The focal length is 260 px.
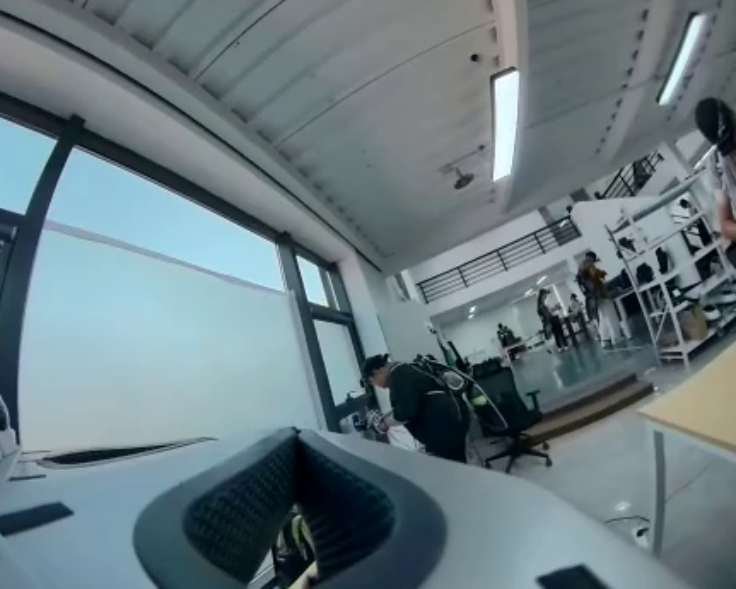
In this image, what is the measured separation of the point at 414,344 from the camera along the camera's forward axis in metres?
2.53

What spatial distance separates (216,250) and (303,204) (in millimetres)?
878

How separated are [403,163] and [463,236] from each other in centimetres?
175.7

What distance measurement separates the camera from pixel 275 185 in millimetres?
1677

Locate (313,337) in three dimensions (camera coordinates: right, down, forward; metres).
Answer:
(-0.392, 0.314, 1.835)

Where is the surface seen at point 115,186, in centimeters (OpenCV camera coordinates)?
(-121.0, -57.0, 83.3)

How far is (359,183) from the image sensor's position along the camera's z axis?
7.522 ft

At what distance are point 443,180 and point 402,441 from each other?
8.590 ft

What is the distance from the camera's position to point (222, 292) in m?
1.27

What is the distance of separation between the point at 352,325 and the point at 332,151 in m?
1.65

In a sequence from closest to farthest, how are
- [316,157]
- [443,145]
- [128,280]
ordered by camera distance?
[128,280], [316,157], [443,145]

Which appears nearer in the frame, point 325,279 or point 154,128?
point 154,128

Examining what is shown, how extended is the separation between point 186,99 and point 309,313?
1596 millimetres

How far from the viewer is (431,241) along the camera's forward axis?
12.348 feet

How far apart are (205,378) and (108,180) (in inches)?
44.42

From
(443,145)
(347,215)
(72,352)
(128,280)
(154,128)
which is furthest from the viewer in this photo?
(347,215)

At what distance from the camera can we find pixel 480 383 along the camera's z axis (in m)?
2.80

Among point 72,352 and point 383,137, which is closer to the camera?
point 72,352

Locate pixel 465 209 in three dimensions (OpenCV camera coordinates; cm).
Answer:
(130.3, -110.6, 336.4)

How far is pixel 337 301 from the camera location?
2.77 meters

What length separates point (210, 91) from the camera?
3.470 feet

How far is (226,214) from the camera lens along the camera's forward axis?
1.54 metres

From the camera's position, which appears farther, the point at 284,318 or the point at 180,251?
the point at 284,318
